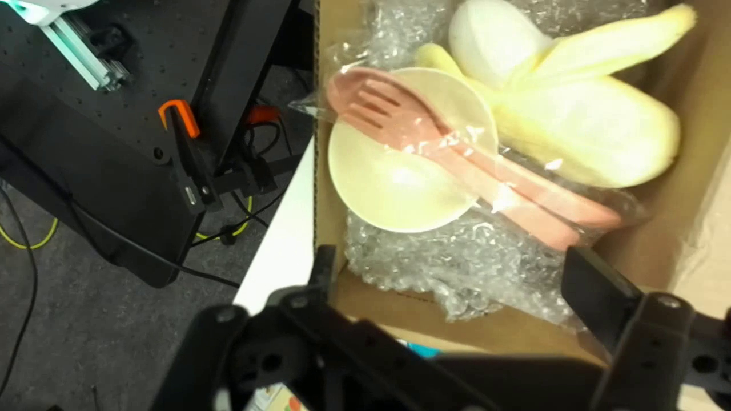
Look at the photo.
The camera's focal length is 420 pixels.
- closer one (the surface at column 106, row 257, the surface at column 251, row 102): The surface at column 251, row 102
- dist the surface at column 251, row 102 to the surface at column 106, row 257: 10.6 in
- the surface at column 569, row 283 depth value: 6.1 in
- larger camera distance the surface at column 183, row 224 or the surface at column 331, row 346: The surface at column 183, row 224
